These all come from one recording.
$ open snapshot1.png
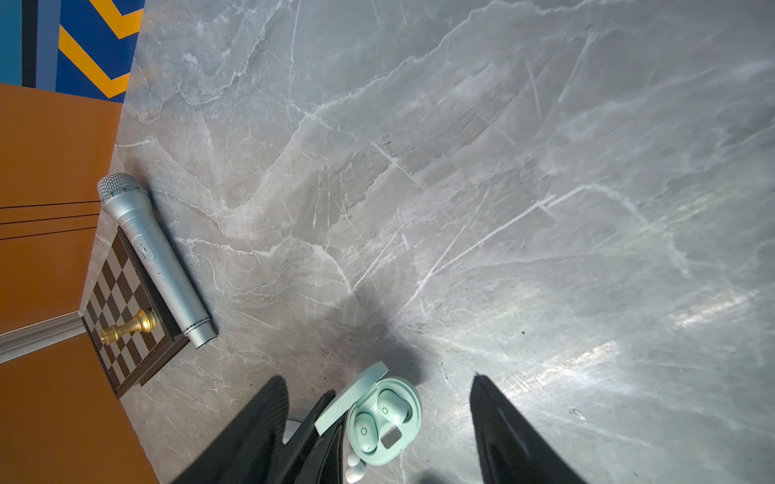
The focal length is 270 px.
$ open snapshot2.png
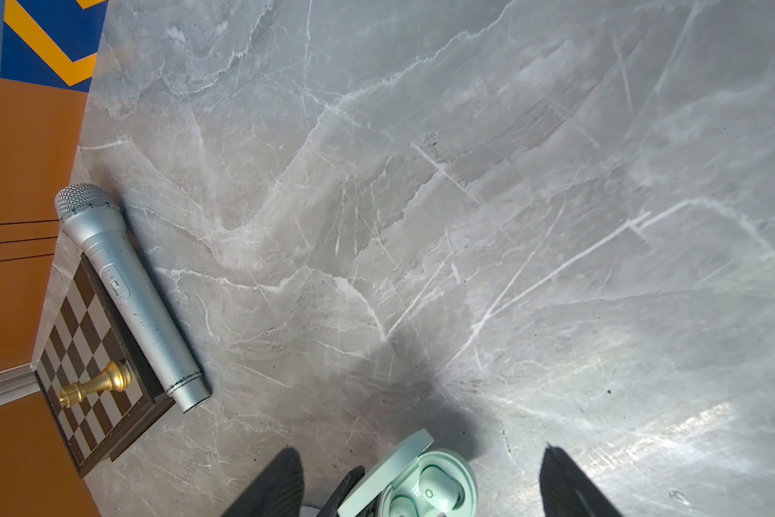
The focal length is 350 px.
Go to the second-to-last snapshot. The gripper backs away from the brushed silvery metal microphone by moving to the right.
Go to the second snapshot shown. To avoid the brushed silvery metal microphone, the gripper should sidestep right.
